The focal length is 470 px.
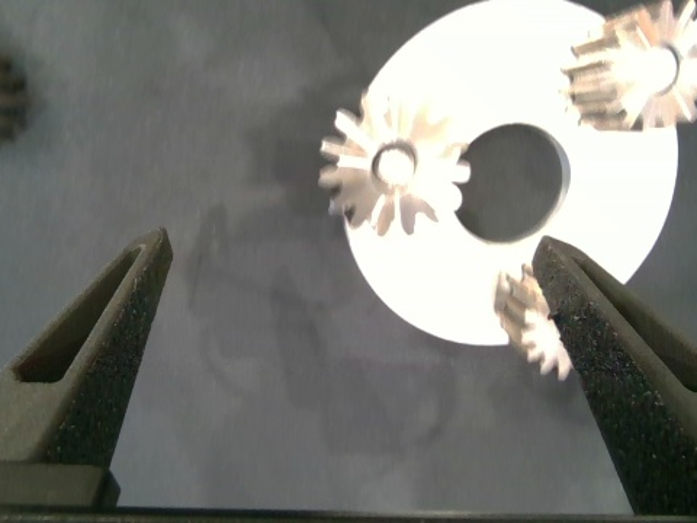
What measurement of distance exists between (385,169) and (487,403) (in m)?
0.135

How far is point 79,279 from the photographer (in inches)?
7.55

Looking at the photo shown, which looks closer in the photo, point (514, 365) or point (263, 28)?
point (263, 28)

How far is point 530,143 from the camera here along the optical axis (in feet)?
0.662

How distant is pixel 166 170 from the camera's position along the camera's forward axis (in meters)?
0.185

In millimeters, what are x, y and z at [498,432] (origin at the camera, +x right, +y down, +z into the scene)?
(74, 84, 238)

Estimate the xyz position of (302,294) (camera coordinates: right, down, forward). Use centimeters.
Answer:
(-2.1, 1.4, 20.7)

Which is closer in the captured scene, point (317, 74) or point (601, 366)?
point (601, 366)

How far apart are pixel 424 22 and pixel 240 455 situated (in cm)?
20.7

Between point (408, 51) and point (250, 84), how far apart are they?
62 mm

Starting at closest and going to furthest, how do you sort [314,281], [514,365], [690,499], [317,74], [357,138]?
[690,499]
[357,138]
[317,74]
[314,281]
[514,365]

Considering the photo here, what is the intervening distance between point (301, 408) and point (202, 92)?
0.480 feet

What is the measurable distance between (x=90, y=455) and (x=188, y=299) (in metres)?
0.128

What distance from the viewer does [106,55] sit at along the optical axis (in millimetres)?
171

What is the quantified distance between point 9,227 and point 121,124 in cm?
6.4

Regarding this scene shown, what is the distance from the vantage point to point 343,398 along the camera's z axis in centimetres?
22.3

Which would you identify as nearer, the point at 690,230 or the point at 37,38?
the point at 37,38

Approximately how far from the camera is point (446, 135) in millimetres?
160

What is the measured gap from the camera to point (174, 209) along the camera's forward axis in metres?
0.190

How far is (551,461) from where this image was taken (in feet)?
0.809

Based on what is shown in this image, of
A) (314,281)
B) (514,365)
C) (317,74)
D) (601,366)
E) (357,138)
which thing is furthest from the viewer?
(514,365)

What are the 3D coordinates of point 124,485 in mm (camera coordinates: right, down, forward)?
(-110, 110, 221)

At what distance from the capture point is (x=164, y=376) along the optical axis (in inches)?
8.23
